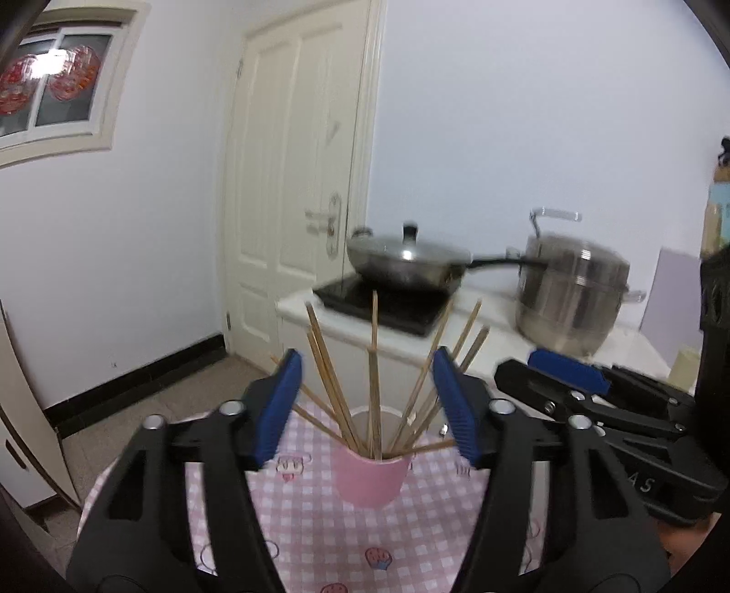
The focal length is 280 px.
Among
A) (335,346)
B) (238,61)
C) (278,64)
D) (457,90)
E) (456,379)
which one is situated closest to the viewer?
(456,379)

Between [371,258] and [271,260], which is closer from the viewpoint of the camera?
[371,258]

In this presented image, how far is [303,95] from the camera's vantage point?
101.6cm

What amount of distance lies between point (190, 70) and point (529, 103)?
63.37 inches

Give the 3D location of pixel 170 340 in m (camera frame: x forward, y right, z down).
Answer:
(1.330, -1.145, 0.347)

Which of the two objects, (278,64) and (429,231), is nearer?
(429,231)

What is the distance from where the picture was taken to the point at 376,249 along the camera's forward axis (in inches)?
24.54

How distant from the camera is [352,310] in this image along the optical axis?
58.9 cm

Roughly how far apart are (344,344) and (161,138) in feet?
4.541

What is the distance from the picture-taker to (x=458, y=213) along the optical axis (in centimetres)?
85.2

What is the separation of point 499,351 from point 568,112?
0.762 metres

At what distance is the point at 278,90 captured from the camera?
1070 mm

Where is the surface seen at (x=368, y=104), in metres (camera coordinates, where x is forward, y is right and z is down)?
(0.891, 0.005, -0.648)

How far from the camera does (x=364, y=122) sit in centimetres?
91.7

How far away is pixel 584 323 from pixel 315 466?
55.2 cm

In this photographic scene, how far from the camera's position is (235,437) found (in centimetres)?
6.6

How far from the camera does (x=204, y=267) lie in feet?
4.811
